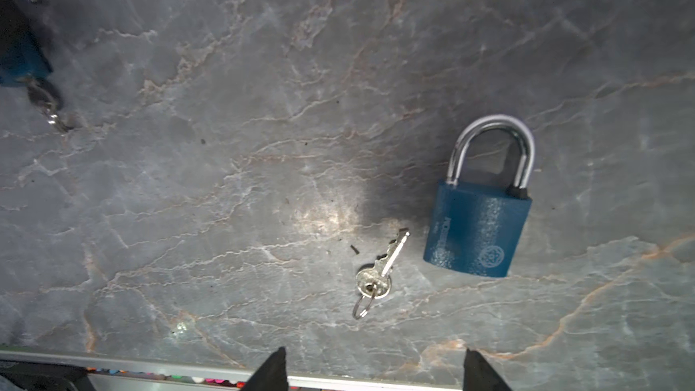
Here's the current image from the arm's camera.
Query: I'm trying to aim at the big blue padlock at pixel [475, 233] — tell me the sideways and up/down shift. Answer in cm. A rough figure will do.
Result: right 4, up 3
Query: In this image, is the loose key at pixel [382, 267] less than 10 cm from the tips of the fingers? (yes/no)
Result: Yes
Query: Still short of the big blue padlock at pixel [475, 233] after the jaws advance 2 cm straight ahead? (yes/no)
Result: Yes
